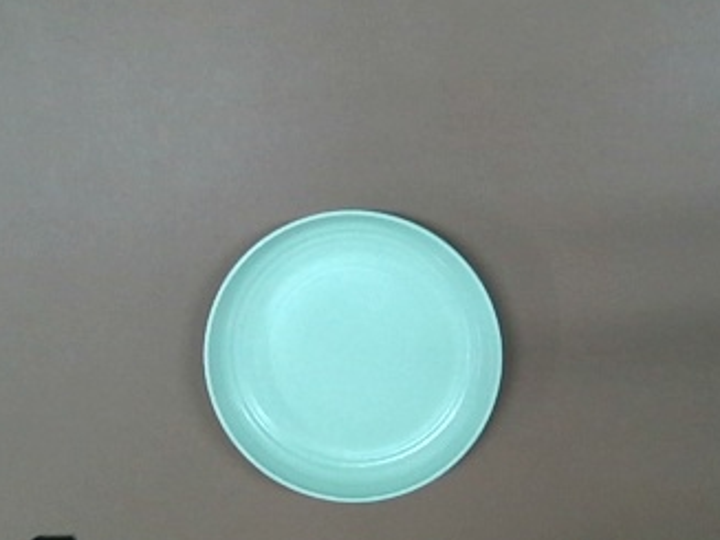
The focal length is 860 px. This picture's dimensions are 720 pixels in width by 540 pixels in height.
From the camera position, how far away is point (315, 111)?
0.576 metres

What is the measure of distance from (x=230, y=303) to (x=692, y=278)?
316mm

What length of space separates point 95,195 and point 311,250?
0.153m

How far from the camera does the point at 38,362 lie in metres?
0.606

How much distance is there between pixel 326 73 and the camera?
573 millimetres

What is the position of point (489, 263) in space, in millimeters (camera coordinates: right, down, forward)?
(89, -5, 585)

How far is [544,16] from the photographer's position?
562mm

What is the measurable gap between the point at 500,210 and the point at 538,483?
0.643 ft

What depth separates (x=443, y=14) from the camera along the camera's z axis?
1.853ft

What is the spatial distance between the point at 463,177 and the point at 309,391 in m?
0.182

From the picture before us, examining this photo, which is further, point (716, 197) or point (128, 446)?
point (128, 446)

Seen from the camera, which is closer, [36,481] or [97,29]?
[97,29]

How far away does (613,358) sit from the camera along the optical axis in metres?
0.589

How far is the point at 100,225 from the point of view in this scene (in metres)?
0.592

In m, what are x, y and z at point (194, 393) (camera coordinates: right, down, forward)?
(-0.116, 0.087, 0.605)

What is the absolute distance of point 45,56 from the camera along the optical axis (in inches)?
22.77

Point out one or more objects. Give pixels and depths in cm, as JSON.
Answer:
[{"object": "mint plate", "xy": [351, 358], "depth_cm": 59.3}]
